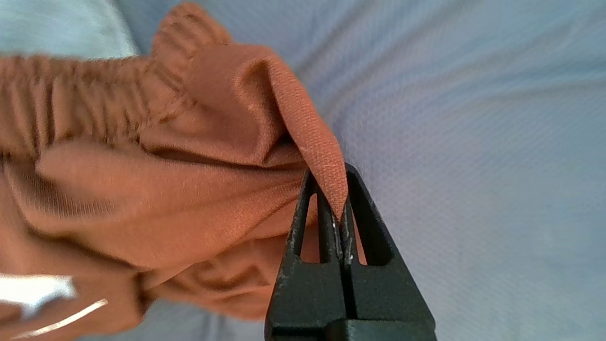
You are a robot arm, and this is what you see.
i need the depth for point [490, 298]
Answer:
361 millimeters
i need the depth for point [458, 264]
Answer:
352 millimeters
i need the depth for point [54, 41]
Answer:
278 millimeters
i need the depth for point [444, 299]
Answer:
355 millimeters
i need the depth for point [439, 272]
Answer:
351 millimeters
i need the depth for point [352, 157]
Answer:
319 millimeters
